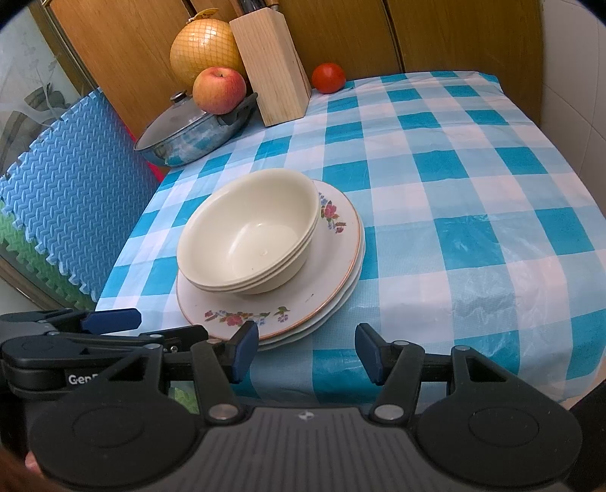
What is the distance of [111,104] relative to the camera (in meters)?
0.585

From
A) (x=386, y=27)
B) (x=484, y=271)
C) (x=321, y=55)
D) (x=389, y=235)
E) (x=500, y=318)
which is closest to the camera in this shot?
(x=500, y=318)

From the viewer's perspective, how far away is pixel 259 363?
0.214m

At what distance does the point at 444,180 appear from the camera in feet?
0.872

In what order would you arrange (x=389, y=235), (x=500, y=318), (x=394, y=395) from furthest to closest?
1. (x=389, y=235)
2. (x=500, y=318)
3. (x=394, y=395)

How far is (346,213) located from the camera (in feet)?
0.768

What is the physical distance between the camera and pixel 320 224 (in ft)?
0.794

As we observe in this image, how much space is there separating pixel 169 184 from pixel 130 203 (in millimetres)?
457

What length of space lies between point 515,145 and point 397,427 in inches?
14.89

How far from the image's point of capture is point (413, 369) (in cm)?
7.5

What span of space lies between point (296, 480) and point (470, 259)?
0.221m

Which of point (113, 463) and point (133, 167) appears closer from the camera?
point (113, 463)

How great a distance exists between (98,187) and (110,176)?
2.38 inches

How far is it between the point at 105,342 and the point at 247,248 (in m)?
0.146

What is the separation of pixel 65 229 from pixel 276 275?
725 mm

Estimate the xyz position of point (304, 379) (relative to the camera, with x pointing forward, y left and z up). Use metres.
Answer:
(0.198, 0.001, -0.087)

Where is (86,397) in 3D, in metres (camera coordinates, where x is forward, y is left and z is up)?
(0.048, 0.055, -0.034)

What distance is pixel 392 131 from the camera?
1.142 ft

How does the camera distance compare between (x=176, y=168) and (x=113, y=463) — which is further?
(x=176, y=168)

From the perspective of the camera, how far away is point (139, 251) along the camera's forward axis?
370 millimetres

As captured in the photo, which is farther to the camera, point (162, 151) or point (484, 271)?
point (162, 151)

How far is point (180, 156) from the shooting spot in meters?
0.456

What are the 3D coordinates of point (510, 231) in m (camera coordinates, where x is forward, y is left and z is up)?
(0.206, -0.186, 0.029)
